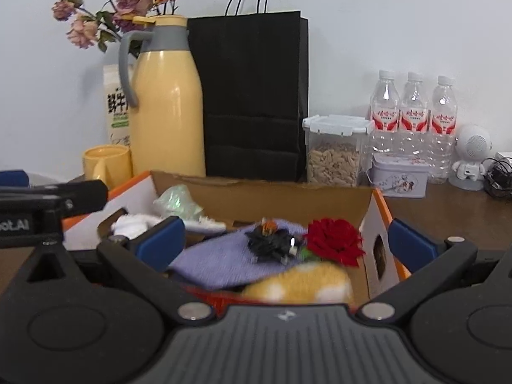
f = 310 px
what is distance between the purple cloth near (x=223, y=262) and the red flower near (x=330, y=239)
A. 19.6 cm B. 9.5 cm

B. 9.5 cm

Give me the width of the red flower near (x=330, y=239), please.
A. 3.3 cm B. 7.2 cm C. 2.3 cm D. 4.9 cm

D. 4.9 cm

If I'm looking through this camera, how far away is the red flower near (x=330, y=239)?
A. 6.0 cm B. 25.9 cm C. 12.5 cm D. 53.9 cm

B. 25.9 cm

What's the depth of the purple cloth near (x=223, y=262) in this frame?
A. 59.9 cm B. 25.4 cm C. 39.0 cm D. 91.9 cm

B. 25.4 cm

